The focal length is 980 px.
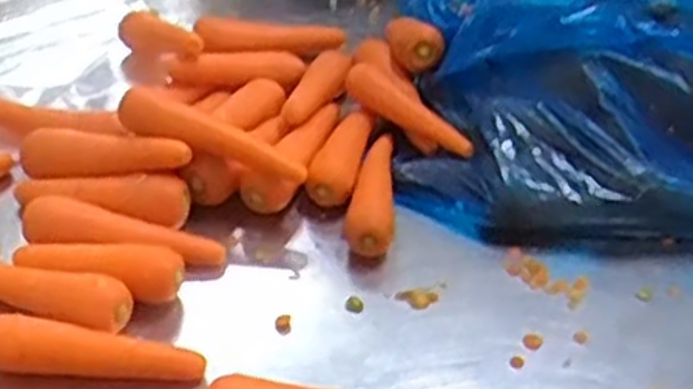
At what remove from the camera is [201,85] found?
959 millimetres

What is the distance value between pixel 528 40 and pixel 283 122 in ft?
0.79

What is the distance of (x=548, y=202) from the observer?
2.772ft

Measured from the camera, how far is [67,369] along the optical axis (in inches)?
27.48

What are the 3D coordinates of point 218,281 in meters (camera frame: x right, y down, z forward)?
(-0.107, 0.073, 0.812)

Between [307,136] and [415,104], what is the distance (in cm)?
11.0

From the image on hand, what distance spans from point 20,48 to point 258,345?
1.677ft

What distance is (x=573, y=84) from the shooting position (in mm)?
881

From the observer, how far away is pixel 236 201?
2.840 feet

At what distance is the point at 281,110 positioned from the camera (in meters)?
0.94

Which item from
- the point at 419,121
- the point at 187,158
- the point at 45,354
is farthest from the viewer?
the point at 419,121

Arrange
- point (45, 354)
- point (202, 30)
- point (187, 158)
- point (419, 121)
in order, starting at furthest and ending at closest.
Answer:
point (202, 30) > point (419, 121) > point (187, 158) > point (45, 354)

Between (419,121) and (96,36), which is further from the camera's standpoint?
(96,36)

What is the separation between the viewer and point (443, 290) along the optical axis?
80.4cm

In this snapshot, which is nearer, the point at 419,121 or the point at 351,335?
the point at 351,335

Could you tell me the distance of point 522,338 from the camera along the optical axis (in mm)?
764

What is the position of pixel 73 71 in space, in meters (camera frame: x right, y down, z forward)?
(-0.297, -0.133, 1.072)

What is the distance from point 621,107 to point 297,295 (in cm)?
33.3

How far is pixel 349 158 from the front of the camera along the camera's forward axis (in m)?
0.88

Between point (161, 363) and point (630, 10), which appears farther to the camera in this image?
point (630, 10)

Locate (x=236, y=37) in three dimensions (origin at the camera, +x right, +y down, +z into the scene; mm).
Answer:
(-114, -163, 1025)

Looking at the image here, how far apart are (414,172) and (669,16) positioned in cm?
27.8

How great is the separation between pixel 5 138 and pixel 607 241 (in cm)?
56.2
